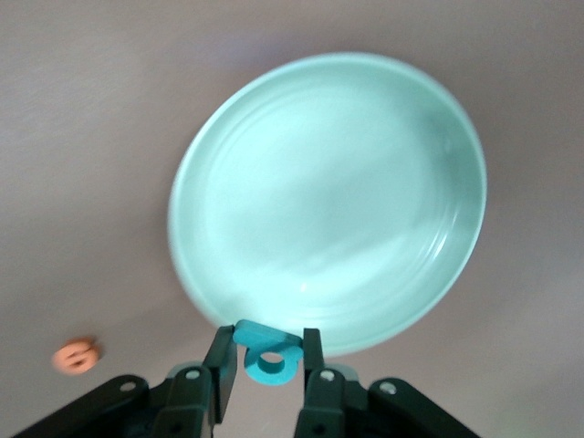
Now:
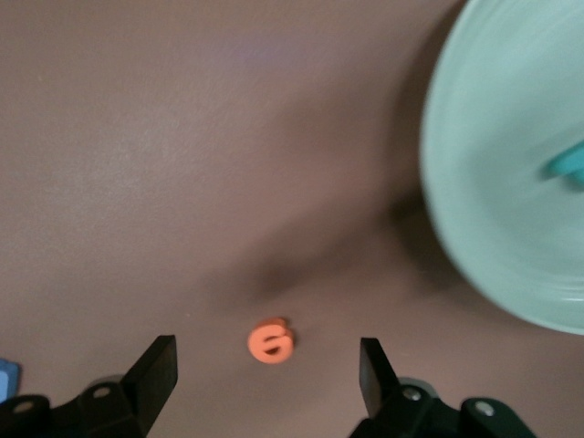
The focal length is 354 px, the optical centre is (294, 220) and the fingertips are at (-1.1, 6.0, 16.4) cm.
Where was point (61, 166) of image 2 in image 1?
out of view
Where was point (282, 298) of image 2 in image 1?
[87, 319]
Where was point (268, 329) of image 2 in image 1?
[72, 347]
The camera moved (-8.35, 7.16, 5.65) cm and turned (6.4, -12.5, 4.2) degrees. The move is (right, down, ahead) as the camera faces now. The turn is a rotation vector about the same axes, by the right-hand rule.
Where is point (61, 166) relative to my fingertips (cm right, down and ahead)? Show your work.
Same point in image 1: out of view, so can't triangulate
Depth by eye ≈ 19.1 cm
Right of the camera = (x − centre x) × depth / focal length = (61 − 294) × 19.1 / 354 = -12.6 cm
Down from the camera = (y − centre y) × depth / focal length = (166 − 220) × 19.1 / 354 = -2.9 cm
Offset = (right, down, depth) − fingertips = (-12.6, -2.9, 19.1) − (-1.1, 6.0, 16.4) = (-11.5, -8.9, 2.7) cm
Between the fingers? no
